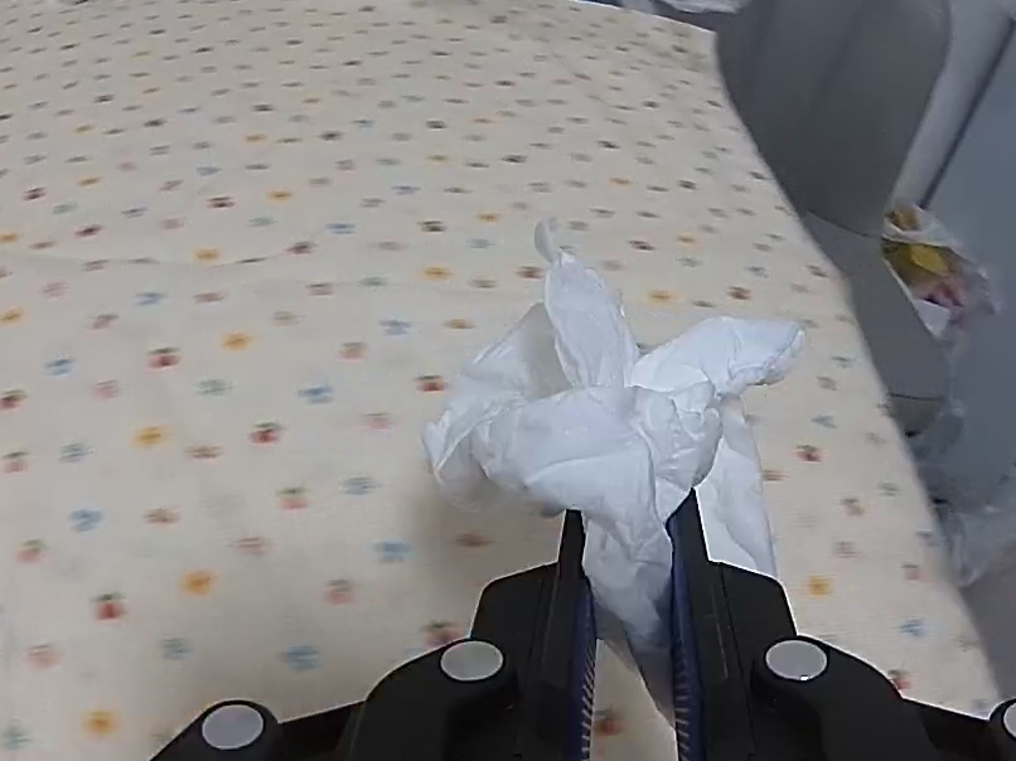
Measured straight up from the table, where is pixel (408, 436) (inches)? 0.0
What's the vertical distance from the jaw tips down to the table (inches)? 3.1
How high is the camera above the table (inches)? 7.3
